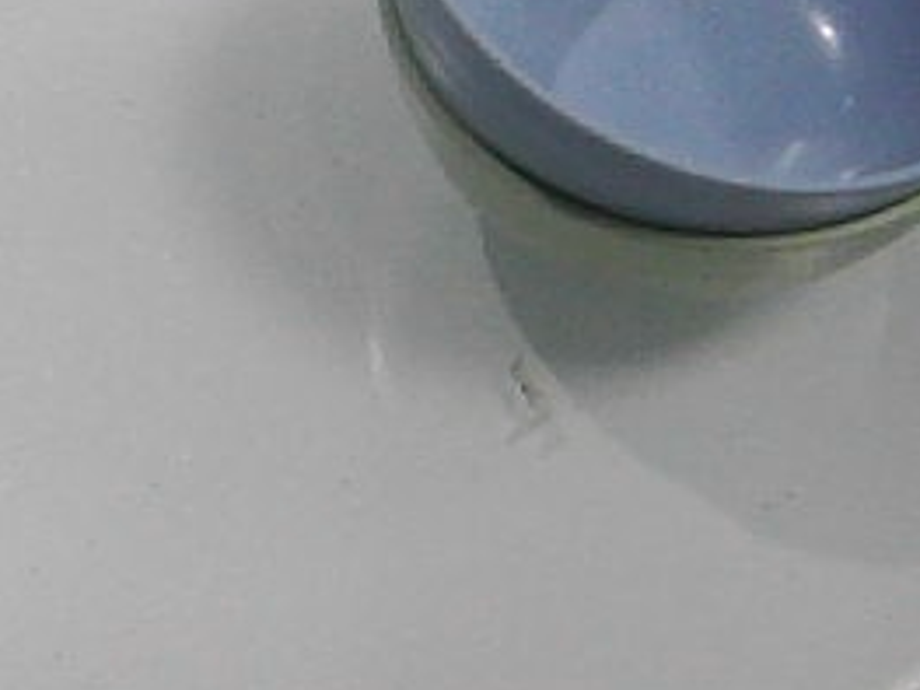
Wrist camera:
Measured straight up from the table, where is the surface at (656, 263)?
It's 0.050 metres up.
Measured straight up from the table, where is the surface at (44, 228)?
Its height is 0.000 metres.
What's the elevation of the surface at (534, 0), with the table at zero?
Its height is 0.018 metres.
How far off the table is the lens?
It's 0.323 metres up.
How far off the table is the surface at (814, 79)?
Its height is 0.016 metres.
